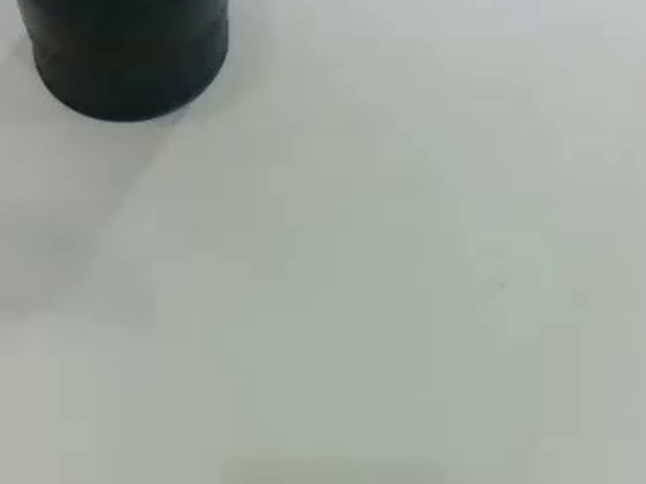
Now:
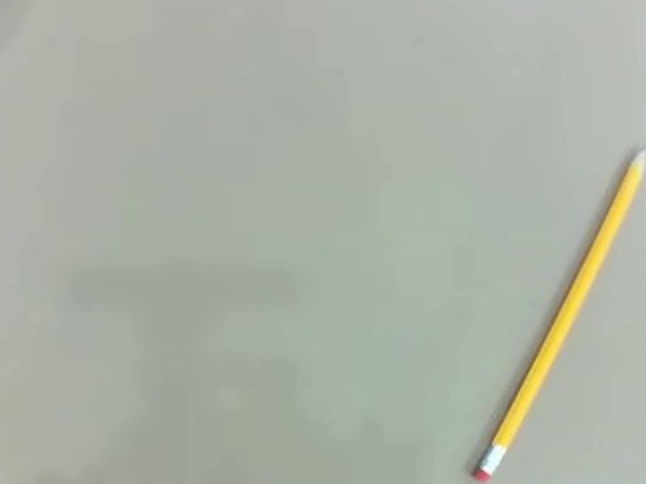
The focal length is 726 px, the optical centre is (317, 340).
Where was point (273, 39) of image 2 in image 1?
[346, 285]
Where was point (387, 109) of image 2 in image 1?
[466, 358]
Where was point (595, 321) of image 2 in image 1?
out of view
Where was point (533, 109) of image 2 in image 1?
[626, 349]
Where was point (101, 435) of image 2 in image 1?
out of view
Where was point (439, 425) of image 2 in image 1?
out of view
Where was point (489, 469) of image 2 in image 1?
out of view
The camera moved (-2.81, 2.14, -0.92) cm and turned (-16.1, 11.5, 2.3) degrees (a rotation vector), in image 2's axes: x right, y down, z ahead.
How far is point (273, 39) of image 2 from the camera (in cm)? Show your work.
Same point in image 1: (346, 285)
Lens distortion: too large to triangulate
Depth ≈ 26.6 cm
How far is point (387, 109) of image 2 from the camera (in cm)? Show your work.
Same point in image 1: (466, 358)
Lens distortion: too large to triangulate
Depth ≈ 28.7 cm
